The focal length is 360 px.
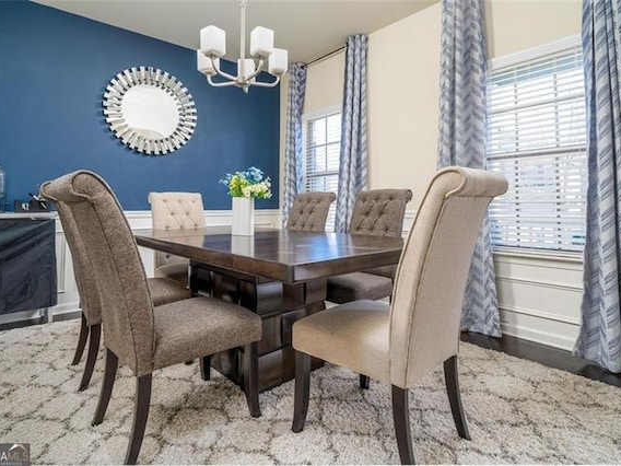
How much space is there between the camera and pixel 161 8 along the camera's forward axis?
3.17 metres

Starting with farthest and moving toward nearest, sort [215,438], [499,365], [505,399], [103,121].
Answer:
[103,121], [499,365], [505,399], [215,438]

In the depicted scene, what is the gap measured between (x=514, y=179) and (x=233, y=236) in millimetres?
2095

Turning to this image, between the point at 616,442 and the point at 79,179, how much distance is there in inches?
83.6

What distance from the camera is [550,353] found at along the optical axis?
2.31 m

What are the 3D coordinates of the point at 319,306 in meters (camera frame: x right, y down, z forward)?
(0.05, 0.42, 2.02)

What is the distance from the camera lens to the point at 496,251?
2.71 m

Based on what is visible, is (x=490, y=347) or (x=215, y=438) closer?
(x=215, y=438)

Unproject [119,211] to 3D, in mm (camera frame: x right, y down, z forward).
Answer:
(-601, -67, 1124)

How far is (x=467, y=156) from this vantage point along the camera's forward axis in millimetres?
2758

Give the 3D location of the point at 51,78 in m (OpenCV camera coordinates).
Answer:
(-2.29, -1.37, 3.16)

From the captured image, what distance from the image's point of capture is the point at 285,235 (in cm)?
225

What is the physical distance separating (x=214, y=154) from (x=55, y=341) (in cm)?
249

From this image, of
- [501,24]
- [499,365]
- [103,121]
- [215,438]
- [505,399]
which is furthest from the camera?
[103,121]

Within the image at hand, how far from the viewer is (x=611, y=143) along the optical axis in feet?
6.70

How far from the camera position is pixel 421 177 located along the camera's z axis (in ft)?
10.5

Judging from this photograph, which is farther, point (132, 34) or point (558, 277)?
point (132, 34)

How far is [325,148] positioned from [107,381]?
3.40 metres

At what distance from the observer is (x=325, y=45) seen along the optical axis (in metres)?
3.91

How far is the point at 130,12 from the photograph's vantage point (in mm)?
3230

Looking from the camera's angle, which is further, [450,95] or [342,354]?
[450,95]

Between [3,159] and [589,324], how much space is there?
4.48 m

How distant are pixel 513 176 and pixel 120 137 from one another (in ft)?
11.6
